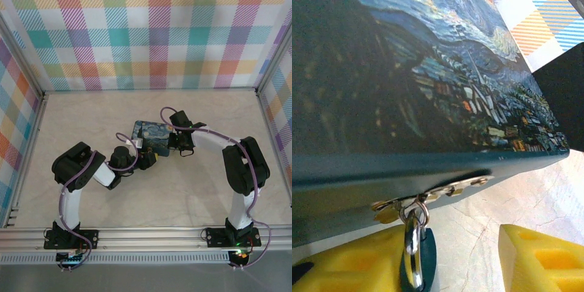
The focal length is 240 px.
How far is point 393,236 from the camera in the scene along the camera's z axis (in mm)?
80

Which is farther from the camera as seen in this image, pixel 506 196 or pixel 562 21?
pixel 562 21

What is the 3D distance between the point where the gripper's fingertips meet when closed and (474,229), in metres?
0.064

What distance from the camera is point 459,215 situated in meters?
0.147

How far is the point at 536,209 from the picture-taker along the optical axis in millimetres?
228

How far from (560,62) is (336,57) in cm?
12.2

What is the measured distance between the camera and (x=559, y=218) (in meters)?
0.258

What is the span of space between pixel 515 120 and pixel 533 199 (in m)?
0.176

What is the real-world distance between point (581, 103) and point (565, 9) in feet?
1.929

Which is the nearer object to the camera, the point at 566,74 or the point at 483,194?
the point at 566,74

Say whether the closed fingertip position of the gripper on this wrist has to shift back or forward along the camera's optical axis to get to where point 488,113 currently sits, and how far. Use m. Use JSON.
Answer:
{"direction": "back", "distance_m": 0.021}

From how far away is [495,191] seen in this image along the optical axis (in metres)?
0.190

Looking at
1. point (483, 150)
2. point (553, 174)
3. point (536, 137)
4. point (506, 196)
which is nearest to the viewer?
point (483, 150)

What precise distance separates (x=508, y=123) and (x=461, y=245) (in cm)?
8.9

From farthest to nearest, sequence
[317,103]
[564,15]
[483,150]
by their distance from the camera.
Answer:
[564,15], [483,150], [317,103]

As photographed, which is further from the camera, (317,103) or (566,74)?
(566,74)

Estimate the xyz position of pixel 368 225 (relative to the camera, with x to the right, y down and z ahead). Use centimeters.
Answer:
(-2.9, 3.3, 10.1)

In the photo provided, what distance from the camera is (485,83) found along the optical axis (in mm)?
78

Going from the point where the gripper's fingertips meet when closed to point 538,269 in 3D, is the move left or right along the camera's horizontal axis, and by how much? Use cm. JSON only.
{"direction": "right", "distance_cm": 1.8}

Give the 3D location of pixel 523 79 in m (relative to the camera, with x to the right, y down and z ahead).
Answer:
(0.041, -0.032, 0.113)

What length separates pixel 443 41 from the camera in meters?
0.072

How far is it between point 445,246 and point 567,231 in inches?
7.63

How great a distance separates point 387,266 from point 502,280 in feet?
0.367

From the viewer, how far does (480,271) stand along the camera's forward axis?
137 mm

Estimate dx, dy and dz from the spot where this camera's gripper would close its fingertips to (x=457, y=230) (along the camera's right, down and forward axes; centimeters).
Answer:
(0.5, 1.5, 4.8)

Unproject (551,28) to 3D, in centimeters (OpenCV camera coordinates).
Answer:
(28.9, -29.7, 58.4)

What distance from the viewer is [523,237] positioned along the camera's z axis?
0.077 meters
